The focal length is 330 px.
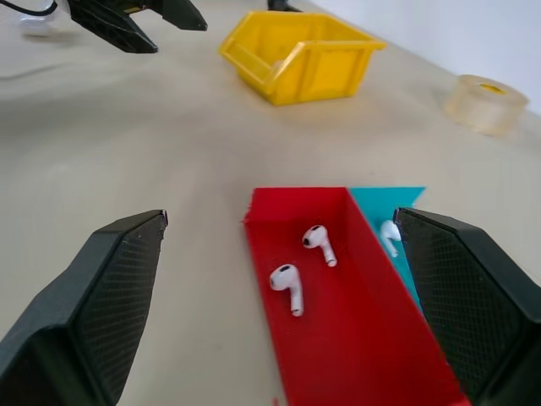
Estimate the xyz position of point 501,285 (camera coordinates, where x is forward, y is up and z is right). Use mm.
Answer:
(61, -15, 43)

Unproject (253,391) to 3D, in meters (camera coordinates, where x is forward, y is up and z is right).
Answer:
(0.188, -0.106, -0.007)

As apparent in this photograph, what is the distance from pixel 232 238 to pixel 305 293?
0.234 ft

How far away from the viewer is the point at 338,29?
474 mm

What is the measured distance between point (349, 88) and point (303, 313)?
37.4cm

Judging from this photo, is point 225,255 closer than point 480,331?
No

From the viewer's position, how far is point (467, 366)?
69mm

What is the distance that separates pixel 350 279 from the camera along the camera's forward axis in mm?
246

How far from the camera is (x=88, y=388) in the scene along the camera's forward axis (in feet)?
0.201

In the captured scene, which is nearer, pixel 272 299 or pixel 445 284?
pixel 445 284

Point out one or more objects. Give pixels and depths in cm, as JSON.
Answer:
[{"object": "earbuds", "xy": [291, 288], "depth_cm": 22.5}]

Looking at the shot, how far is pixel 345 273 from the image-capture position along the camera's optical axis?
250 mm

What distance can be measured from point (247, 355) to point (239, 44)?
0.386 m

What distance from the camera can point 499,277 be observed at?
6.2 centimetres

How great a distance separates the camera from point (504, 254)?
68mm

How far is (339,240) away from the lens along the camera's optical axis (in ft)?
0.890

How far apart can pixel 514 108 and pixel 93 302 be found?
0.577 m

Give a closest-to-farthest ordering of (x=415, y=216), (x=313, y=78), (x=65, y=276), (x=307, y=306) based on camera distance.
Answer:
(x=65, y=276), (x=415, y=216), (x=307, y=306), (x=313, y=78)
